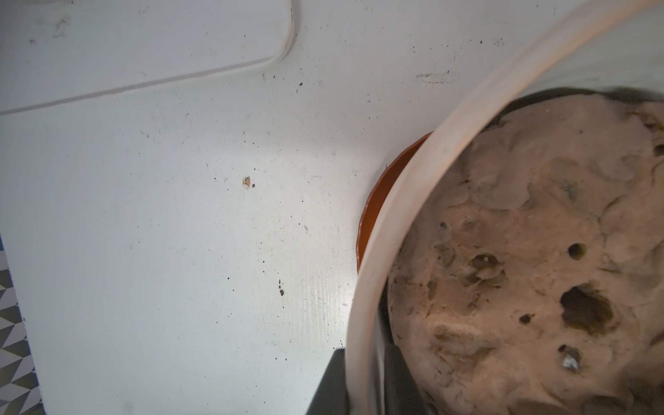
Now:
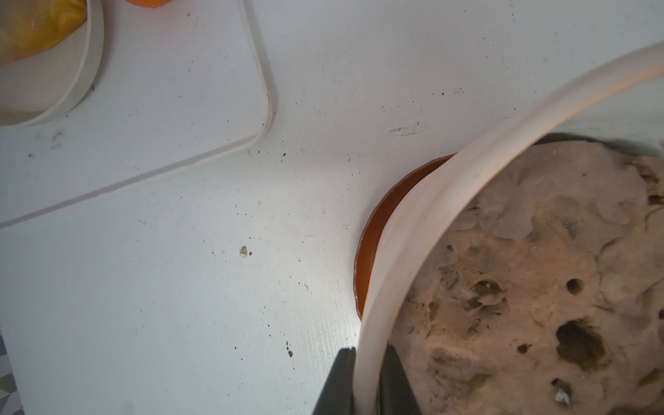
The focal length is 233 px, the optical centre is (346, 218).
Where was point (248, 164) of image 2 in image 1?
[261, 89]
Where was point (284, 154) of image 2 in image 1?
[301, 83]
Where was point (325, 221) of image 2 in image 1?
[334, 164]
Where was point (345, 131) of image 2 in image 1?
[369, 68]
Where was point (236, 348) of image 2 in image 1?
[228, 278]
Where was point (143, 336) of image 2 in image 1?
[138, 253]
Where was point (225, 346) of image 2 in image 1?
[218, 274]
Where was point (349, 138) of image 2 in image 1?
[373, 77]
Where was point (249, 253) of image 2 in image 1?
[252, 185]
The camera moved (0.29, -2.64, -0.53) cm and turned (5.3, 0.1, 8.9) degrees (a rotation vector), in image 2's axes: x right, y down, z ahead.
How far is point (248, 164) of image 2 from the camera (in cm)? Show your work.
Match in image 1: (261, 89)
Lens distortion: small, but non-square pixels can throw off triangulation
Depth by eye ≈ 21.7 cm
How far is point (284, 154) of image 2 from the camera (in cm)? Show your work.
Match in image 1: (301, 83)
Lens distortion: small, but non-square pixels can throw off triangulation
Depth by eye ≈ 21.2 cm
